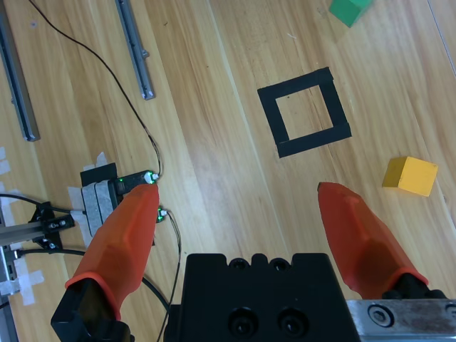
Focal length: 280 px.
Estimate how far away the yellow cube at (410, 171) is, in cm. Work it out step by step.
Physical size ≈ 4.1 cm
Edge pixels: (406, 191), (414, 157)
Size in pixels = √((414 − 406)² + (191 − 157)²) = 35 px
Depth = focal length × physical size ÷ size in pixels = 280 × 4.1 ÷ 35 = 32.8 cm
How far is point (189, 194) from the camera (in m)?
0.40
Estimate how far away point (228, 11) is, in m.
0.40
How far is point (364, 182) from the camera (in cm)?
37.6
